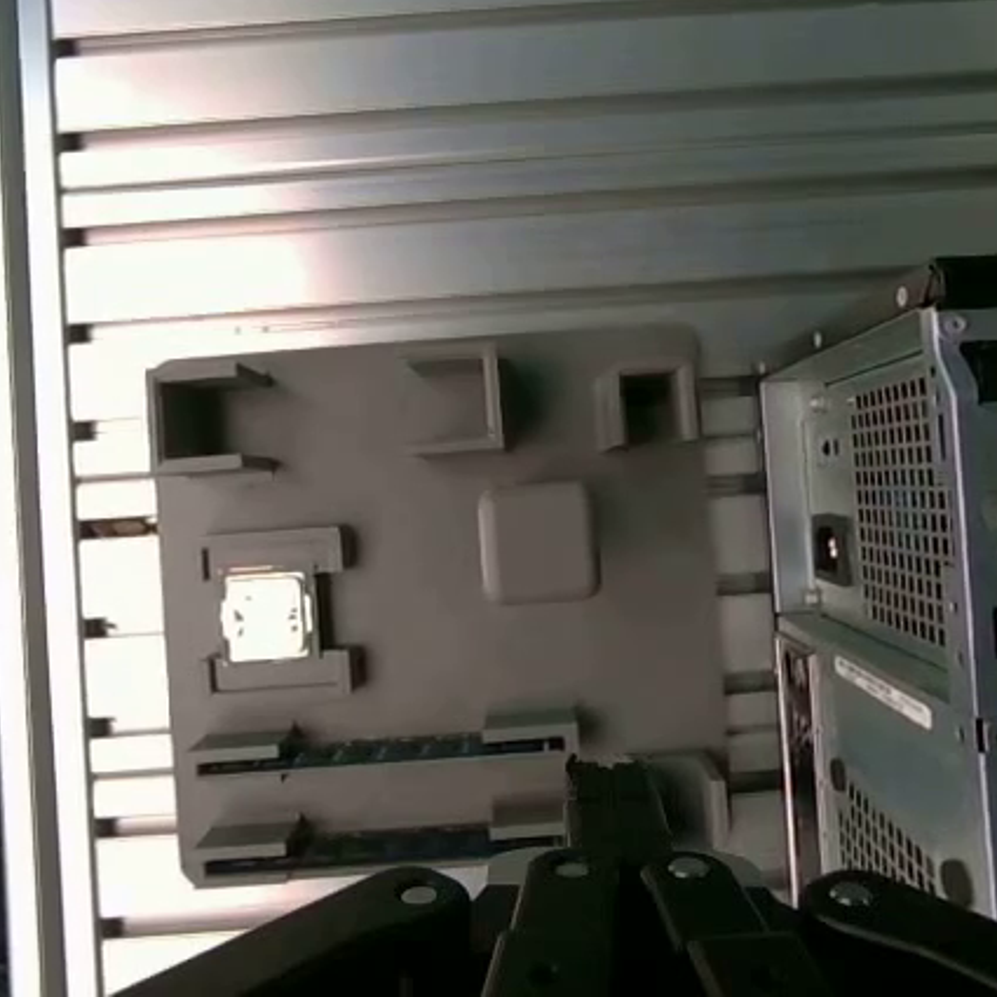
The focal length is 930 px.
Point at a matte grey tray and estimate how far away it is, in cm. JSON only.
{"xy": [381, 482], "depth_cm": 36.5}
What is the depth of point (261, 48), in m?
0.379
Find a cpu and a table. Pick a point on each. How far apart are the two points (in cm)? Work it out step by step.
Cpu: pixel (266, 615), depth ≈ 35.1 cm
Table: pixel (496, 109), depth ≈ 37.9 cm
Gap in the image plane ≈ 22.0 cm
Depth gap = 37.9 − 35.1 = 2.8 cm
Total distance = √(gap in the image plane² + depth gap²) = √(22.0² + 2.8²) = 22.2 cm
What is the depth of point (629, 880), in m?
0.115
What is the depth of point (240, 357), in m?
0.368
